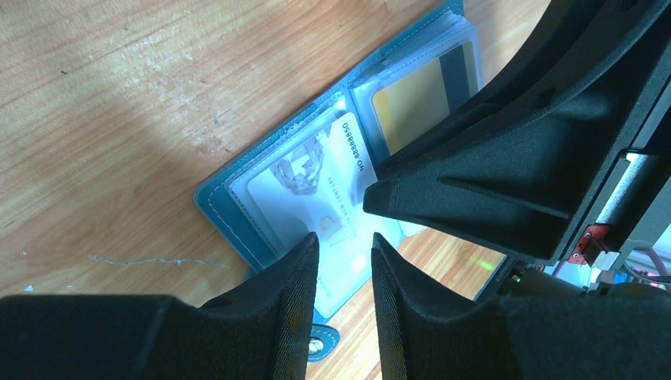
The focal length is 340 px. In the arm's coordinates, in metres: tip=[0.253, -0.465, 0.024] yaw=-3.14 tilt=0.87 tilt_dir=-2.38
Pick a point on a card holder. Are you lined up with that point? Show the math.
Card holder: pixel (285, 191)
Where the gripper would land, going straight down: (327, 229)
Error right in the picture ~ -0.021 m
Error up in the picture ~ 0.022 m
Picture right, in the arm's axes = (cos(yaw), sin(yaw)) = (cos(-3.14), sin(-3.14)) = (-1.000, -0.002)
Picture up, in the arm's axes = (-sin(yaw), cos(yaw)) = (0.002, -1.000)
Move = error right * picture right + error up * picture up = -0.021 * (-1.000, -0.002) + 0.022 * (0.002, -1.000) = (0.021, -0.022) m
New position = tip + move = (0.253, -0.465) + (0.021, -0.022) = (0.274, -0.487) m
Length of the move = sqrt(0.021**2 + (-0.022)**2) = 0.030 m
Lined up (within 0.02 m)? 0.030 >= 0.02, so no
